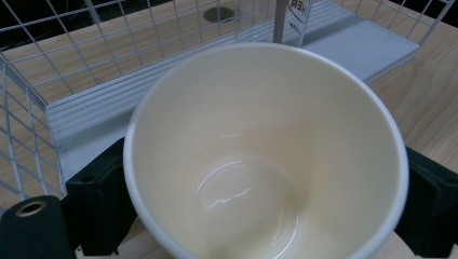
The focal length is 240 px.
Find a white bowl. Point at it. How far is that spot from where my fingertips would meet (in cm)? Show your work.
Where the fingertips would meet: pixel (249, 145), depth ≈ 11.4 cm
White bowl: pixel (266, 159), depth ≈ 13.3 cm
Ahead = object depth − fingertip depth = 13.3 − 11.4 = 1.9 cm
Right of the fingertips ≈ 1.1 cm
Down from the fingertips ≈ 0.9 cm
Distance = √(ahead² + right² + down²) = √(1.9² + 1.1² + 0.9²) = 2.4 cm
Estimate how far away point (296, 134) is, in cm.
11.2
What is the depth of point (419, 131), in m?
0.22
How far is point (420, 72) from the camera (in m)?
0.27
